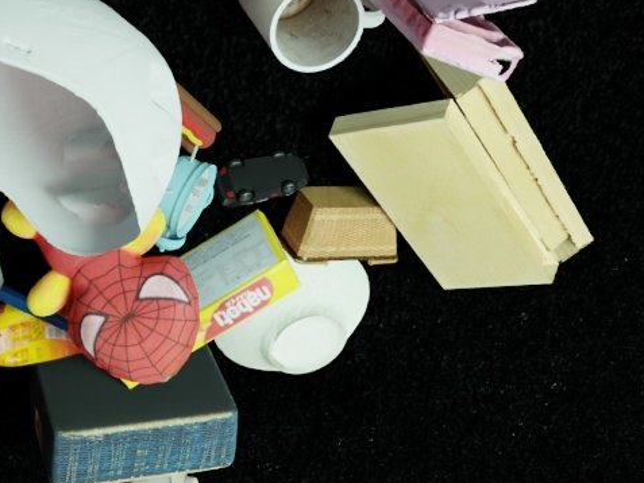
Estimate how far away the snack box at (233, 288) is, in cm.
122.5
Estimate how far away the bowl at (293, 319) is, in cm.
129.9
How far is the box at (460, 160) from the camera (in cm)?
118.5
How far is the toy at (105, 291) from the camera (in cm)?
112.6
